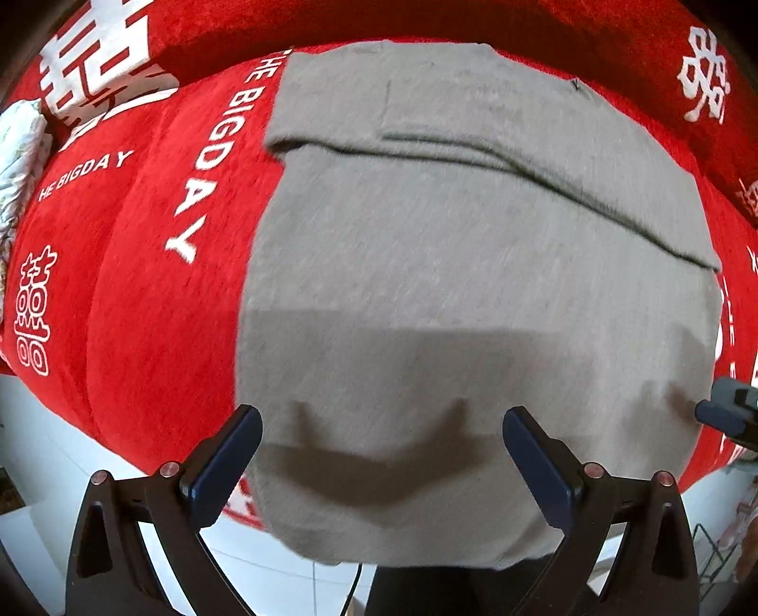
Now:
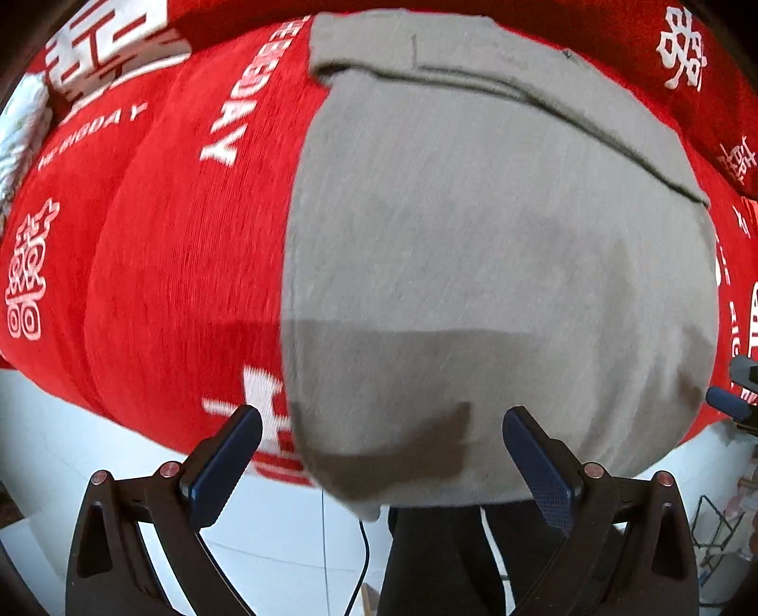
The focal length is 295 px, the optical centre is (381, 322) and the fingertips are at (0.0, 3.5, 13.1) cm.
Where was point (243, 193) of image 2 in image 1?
[200, 299]
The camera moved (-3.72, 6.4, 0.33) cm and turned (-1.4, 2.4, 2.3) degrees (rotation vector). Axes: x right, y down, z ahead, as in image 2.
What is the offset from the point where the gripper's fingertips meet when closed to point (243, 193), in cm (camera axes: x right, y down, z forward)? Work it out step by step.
Match in image 1: (200, 299)
Lens distortion: too large to triangulate
Estimated depth ≈ 15.5 cm
Right of the camera ≈ -8.6 cm
Down from the camera ≈ -8.0 cm
Offset = (right, down, depth) − fingertips = (-8.6, -8.0, 15.5) − (0.0, 3.5, 13.1) = (-8.6, -11.5, 2.4) cm
Between the fingers? no
